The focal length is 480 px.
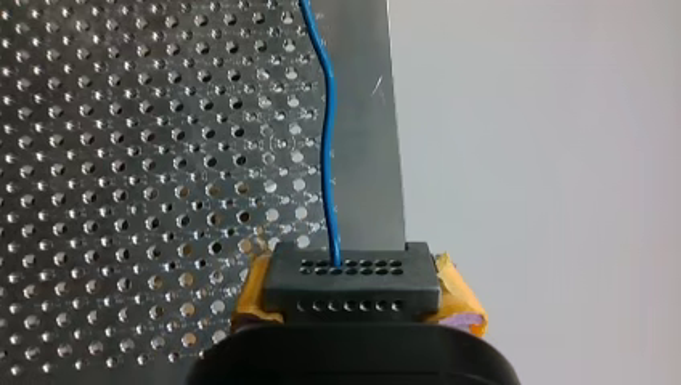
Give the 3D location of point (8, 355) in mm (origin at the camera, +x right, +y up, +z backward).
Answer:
(-218, -97, -315)

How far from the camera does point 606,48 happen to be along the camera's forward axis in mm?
365

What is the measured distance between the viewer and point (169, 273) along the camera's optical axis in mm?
325

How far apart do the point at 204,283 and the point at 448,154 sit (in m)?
0.193

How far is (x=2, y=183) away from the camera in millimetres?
323

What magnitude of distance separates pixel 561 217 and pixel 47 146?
0.363 meters

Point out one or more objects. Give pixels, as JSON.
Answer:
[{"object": "blue cable", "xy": [325, 137]}, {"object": "black connector", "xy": [354, 271]}]

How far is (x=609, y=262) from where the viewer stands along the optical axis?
35.7cm

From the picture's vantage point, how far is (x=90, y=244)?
32.3 centimetres

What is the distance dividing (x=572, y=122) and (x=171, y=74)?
0.956 ft

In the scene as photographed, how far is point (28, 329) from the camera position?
317 mm

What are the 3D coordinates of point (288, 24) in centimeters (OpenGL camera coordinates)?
(-3.9, 12.9, -34.4)

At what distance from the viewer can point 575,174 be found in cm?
35.8

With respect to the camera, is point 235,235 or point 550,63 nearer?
point 235,235

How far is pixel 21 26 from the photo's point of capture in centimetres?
33.1

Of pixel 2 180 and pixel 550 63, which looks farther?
pixel 550 63

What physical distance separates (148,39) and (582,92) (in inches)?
12.40
